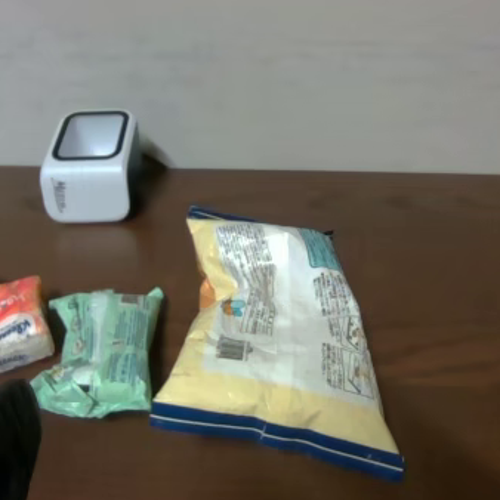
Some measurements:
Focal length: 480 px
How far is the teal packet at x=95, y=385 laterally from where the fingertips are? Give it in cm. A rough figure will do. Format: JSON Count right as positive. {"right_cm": -10}
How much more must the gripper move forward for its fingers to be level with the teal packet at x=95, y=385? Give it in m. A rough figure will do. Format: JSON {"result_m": 0.14}
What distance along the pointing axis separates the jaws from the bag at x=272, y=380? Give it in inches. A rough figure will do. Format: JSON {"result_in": 5}
